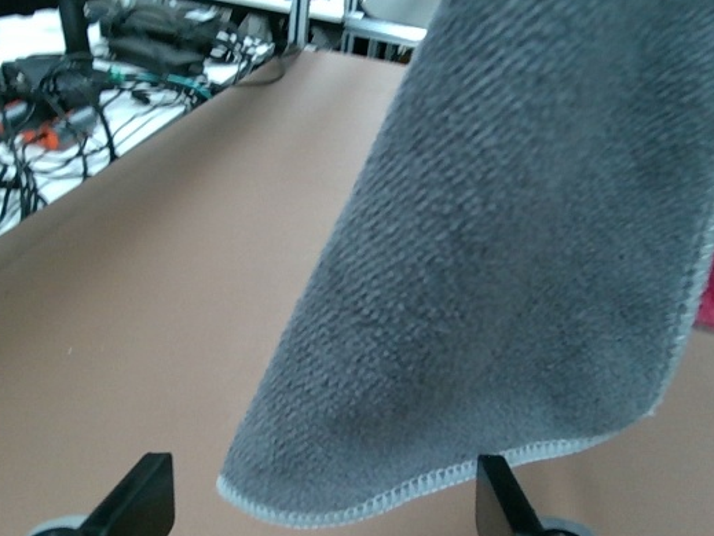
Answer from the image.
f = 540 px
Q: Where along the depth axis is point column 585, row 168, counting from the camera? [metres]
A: 0.137 metres.
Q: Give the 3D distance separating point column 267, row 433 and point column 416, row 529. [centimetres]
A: 23.9 centimetres.
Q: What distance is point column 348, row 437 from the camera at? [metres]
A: 0.155 metres.
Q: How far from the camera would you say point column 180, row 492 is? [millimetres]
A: 342 millimetres.
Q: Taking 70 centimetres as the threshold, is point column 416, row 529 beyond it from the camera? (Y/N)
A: N.
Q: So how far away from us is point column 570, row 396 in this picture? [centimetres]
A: 18.4 centimetres.
